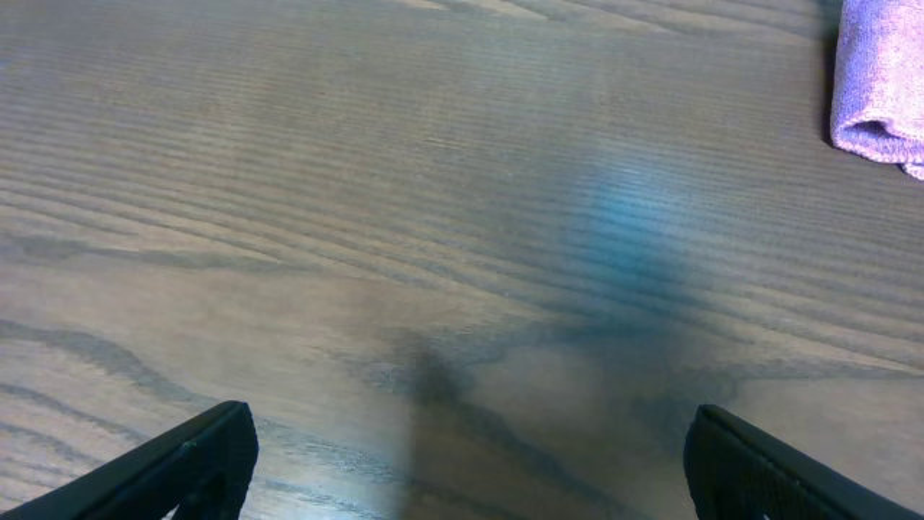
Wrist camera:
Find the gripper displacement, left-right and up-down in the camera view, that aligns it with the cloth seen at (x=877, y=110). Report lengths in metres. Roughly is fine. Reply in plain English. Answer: In its own frame, the gripper should go toward the cloth by 0.19 meters right and 0.04 meters up.
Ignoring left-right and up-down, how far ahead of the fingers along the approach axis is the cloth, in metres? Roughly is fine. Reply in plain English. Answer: Depth-wise, along the approach, the cloth lies in front of the fingers by 0.15 meters.
